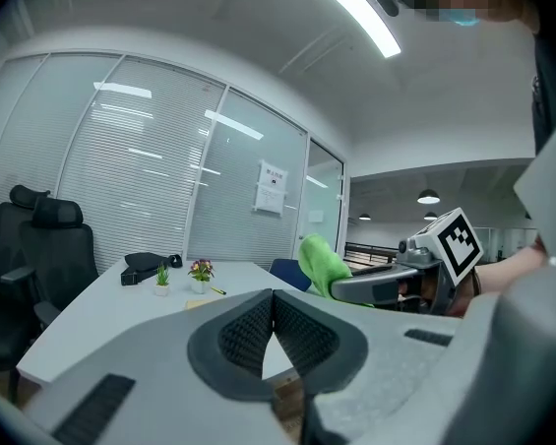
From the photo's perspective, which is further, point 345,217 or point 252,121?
point 345,217

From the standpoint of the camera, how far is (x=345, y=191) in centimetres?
224.2

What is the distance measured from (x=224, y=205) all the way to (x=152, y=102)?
1.052 m

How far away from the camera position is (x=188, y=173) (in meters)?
0.973

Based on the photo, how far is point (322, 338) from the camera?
0.063 m

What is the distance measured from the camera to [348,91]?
1967 millimetres

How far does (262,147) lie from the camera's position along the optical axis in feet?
4.400

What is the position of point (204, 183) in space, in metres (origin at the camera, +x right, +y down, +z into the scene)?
(-0.575, -0.304, 1.057)

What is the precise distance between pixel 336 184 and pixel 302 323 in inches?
94.50

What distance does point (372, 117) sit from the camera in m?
2.188

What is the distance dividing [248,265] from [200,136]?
3.708 feet

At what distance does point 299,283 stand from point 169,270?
3.340 ft

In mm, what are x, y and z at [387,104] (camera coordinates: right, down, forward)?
(1987, -2068, 1886)

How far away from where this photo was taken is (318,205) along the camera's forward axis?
1947 mm

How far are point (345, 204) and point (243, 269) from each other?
1.881m

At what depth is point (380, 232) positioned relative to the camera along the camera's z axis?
12.328 ft

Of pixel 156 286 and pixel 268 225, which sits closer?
pixel 156 286

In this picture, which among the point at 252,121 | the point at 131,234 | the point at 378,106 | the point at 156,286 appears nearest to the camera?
the point at 156,286

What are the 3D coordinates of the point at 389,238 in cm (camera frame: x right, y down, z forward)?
(300.3, 45.1, 352.2)

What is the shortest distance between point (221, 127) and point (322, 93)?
6.585 ft

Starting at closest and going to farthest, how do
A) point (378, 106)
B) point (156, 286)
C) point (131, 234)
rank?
point (156, 286)
point (131, 234)
point (378, 106)

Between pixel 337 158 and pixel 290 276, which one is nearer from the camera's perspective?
pixel 290 276

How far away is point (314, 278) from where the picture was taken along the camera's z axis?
0.628 feet
